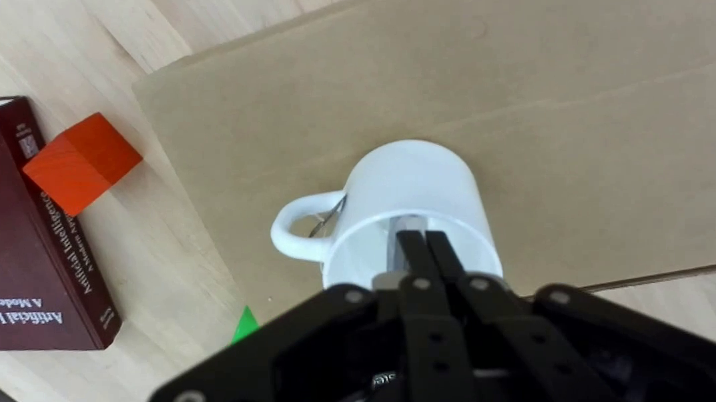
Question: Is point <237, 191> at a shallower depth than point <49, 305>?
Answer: Yes

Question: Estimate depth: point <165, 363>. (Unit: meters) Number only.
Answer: 0.510

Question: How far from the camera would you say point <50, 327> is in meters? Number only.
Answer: 0.448

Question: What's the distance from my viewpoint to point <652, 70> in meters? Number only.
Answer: 0.255

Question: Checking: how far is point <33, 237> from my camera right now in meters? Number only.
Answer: 0.401

